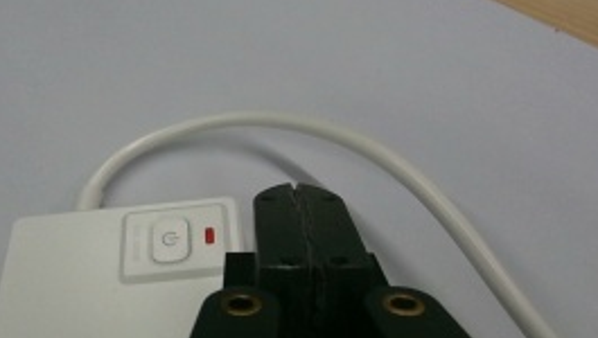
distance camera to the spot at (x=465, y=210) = 21.2 cm
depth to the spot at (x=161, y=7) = 29.6 cm
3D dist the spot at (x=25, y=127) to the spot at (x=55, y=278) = 10.8 cm
